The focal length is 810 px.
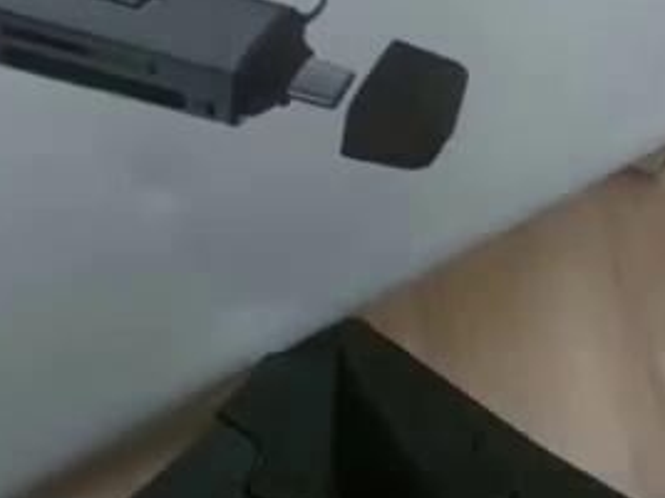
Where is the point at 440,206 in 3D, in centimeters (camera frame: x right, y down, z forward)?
(1.3, -0.5, 10.2)

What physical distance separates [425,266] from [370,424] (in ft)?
0.091

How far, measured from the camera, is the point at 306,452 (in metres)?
0.069

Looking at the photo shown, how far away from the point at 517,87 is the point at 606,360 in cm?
4.2

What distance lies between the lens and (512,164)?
0.343ft

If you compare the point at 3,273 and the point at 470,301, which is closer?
the point at 3,273

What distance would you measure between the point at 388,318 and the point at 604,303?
3.2cm

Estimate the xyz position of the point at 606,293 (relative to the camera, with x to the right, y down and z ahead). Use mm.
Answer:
(40, 6, 125)

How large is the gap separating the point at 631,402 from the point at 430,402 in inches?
1.90

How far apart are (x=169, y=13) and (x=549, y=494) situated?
2.37 inches

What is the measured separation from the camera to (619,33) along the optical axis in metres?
0.110

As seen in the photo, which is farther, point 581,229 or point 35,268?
point 581,229

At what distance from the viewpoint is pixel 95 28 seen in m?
0.083

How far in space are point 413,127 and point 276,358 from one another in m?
0.033

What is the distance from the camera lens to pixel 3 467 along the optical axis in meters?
0.090

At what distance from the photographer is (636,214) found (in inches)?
5.19

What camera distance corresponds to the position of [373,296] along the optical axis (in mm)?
101

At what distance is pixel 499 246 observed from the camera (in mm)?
129

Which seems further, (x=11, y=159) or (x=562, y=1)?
(x=562, y=1)

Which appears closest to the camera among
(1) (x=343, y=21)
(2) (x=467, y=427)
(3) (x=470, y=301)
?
(2) (x=467, y=427)

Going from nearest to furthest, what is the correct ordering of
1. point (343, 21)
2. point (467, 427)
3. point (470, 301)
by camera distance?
point (467, 427) → point (343, 21) → point (470, 301)

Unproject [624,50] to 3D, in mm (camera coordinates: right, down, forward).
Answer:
(39, -27, 110)

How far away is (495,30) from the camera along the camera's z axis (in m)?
0.104
